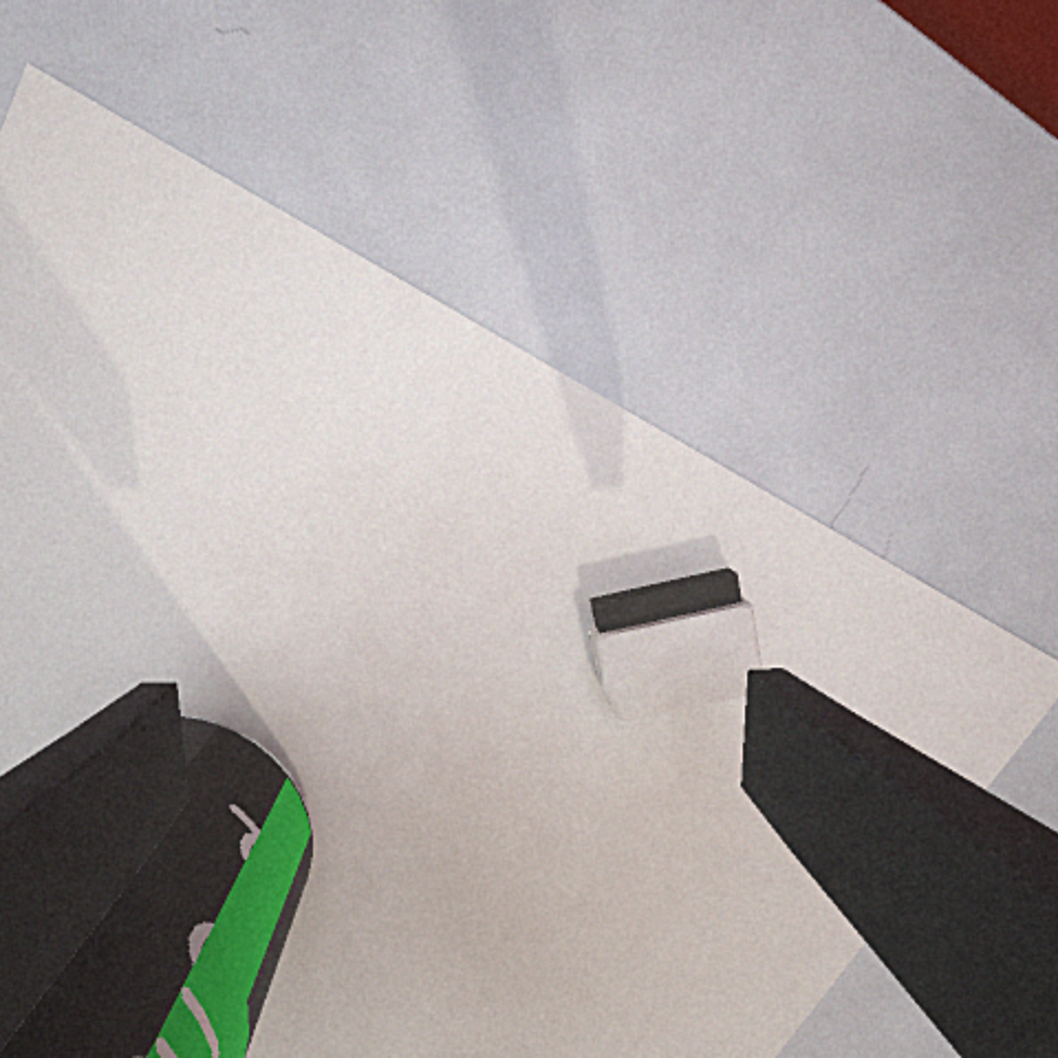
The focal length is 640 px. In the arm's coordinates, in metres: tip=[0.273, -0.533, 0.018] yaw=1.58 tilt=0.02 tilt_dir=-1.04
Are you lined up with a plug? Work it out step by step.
Plug: at (673, 644)
Spot straight below the gripper: (466, 639)
Error right in the picture ≈ 0.046 m
Error up in the picture ≈ 0.002 m
Picture right, in the arm's axes = (cos(yaw), sin(yaw)) = (cos(1.58), sin(1.58)) = (-0.009, 1.000)
Picture up, in the arm's axes = (-sin(yaw), cos(yaw)) = (-1.000, -0.009)
Move = error right * picture right + error up * picture up = 0.046 * (-0.009, 1.000) + 0.002 * (-1.000, -0.009) = (-0.002, 0.046) m
Target = tip + move = (0.273, -0.533) + (-0.002, 0.046) = (0.271, -0.487) m
Length of the move = sqrt((-0.002)^2 + 0.046^2) = 0.046 m
Lined up (within 0.02 m)? 0.046 >= 0.02, so no
